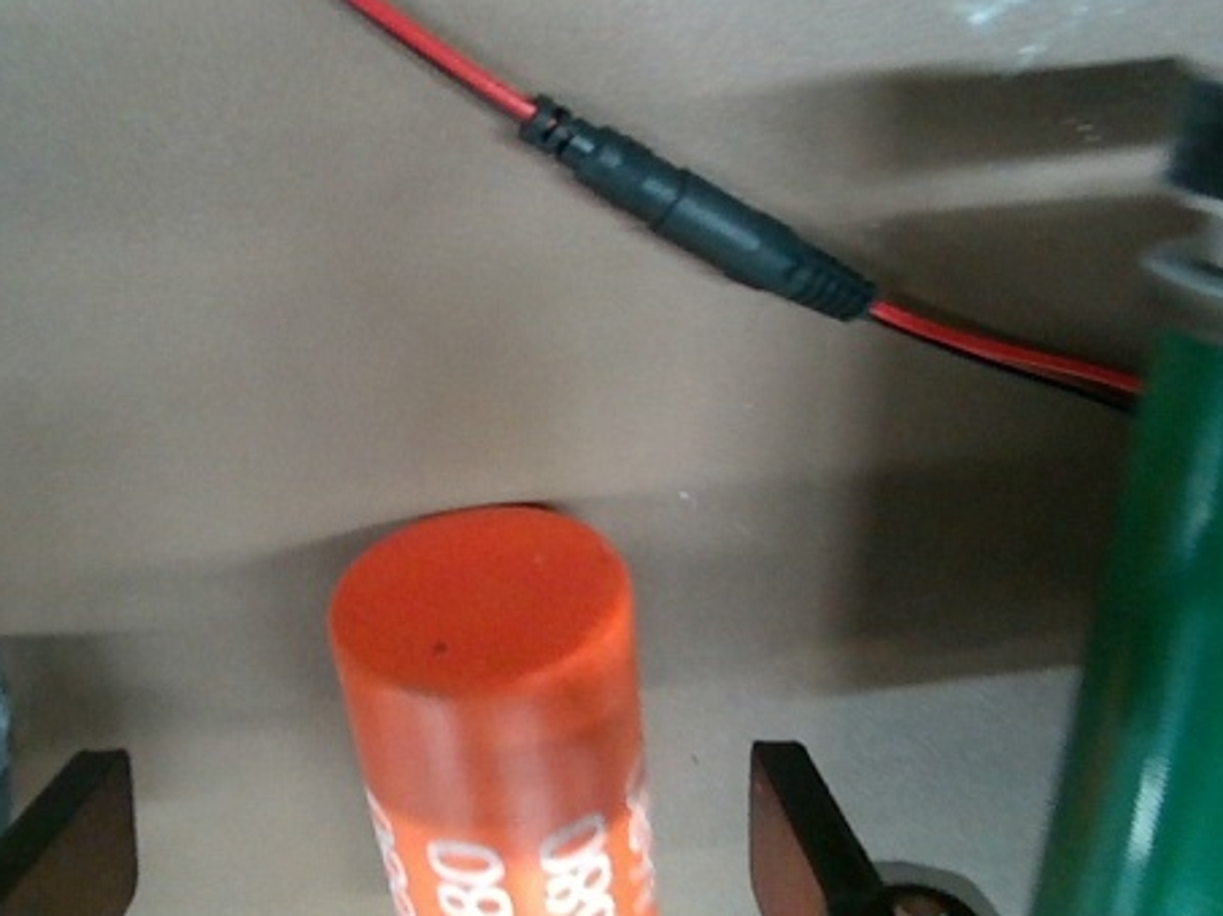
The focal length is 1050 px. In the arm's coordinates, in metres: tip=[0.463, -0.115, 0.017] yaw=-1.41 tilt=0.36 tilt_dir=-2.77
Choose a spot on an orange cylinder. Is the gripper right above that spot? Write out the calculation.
Orange cylinder: at (490, 755)
Spot straight below the gripper: (447, 770)
Offset right in the picture ≈ 0.006 m
Offset up in the picture ≈ 0.016 m
Picture right, in the arm's axes = (cos(yaw), sin(yaw)) = (cos(-1.41), sin(-1.41)) = (0.160, -0.987)
Picture up, in the arm's axes = (-sin(yaw), cos(yaw)) = (0.987, 0.160)
Move = offset right × picture right + offset up × picture up = 0.006 × (0.160, -0.987) + 0.016 × (0.987, 0.160) = (0.017, -0.003) m
New position = tip + move = (0.463, -0.115) + (0.017, -0.003) = (0.480, -0.118) m
Length of the move = √(0.017² + (-0.003)²) = 0.017 m
Lined up (within 0.02 m)? 0.017 < 0.02, so yes
